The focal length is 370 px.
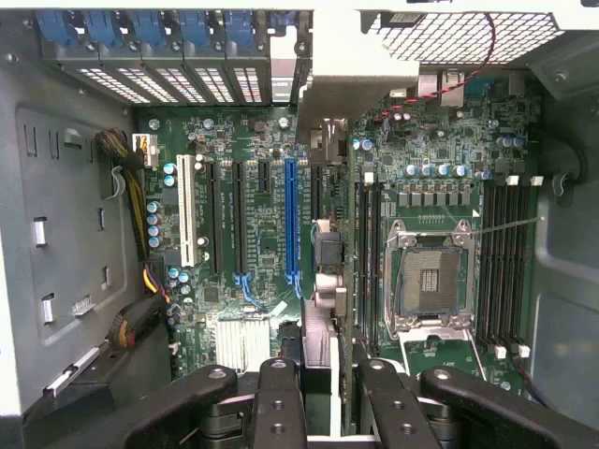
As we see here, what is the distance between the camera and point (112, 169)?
0.783 feet

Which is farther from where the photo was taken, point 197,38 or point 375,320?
point 375,320

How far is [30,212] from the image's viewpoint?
0.546 feet

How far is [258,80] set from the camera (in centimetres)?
21.9

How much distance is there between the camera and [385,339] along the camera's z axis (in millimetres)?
312

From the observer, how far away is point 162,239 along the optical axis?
0.962ft

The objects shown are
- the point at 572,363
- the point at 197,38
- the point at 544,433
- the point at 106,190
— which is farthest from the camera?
the point at 572,363

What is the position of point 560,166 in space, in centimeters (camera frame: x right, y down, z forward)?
(20.3, -4.9, 28.3)

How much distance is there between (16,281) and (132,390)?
3.88 inches

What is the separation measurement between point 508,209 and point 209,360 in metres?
0.279

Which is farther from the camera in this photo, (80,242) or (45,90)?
(80,242)

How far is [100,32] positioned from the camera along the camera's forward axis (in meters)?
0.164

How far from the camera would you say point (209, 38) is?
6.75 inches

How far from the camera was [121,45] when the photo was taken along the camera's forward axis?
0.566 ft

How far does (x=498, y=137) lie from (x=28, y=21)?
1.037ft

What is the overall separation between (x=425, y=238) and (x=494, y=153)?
0.089 m

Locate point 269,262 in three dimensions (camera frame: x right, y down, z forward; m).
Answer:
(-0.024, 0.027, 0.299)

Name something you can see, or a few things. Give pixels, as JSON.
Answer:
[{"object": "gpu", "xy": [323, 282]}]
